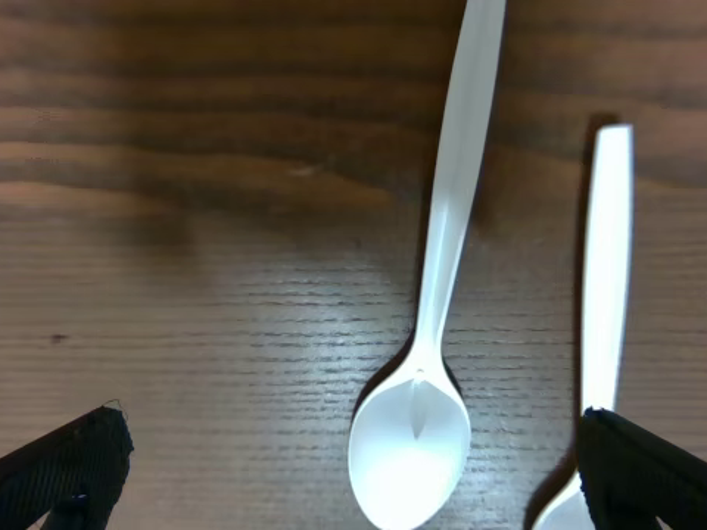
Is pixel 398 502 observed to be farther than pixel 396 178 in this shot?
Yes

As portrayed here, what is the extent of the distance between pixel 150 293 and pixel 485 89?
4.42 inches

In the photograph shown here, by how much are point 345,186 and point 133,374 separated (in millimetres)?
90

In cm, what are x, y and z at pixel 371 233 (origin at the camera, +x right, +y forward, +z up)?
(0.5, 13.7, 0.9)

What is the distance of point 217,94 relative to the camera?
12.9 cm

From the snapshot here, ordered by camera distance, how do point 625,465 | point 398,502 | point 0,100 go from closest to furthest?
point 625,465, point 0,100, point 398,502

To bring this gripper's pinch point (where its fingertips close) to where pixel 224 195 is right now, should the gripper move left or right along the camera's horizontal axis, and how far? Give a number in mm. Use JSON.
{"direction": "left", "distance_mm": 34}

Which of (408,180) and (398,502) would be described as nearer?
(408,180)

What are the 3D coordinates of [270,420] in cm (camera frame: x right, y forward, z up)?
(-2.7, 15.3, -5.0)

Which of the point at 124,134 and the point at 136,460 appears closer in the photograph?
the point at 124,134

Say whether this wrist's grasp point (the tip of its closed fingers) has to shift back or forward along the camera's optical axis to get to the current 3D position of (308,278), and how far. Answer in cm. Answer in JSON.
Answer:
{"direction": "forward", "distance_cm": 4.6}

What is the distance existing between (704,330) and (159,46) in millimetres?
174

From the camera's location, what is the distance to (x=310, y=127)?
0.428ft

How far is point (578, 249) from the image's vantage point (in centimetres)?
13.6

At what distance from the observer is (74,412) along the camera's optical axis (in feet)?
0.51

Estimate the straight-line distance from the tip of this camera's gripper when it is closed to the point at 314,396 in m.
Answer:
0.06

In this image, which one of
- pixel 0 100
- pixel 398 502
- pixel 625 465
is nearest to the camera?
pixel 625 465

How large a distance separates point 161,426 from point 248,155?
9.2cm

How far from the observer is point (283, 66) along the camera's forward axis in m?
0.13

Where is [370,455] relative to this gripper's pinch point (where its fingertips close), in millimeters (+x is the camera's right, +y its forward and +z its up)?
(8, 58, -27)

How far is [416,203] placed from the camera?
13.4 centimetres

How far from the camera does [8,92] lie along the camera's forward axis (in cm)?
13.1

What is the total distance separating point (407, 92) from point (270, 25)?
40 mm

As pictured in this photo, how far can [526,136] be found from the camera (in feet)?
0.42

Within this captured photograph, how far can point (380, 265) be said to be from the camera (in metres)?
0.14

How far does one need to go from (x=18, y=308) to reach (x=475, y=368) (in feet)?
0.47

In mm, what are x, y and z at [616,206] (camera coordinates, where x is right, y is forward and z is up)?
(73, 132, 16)
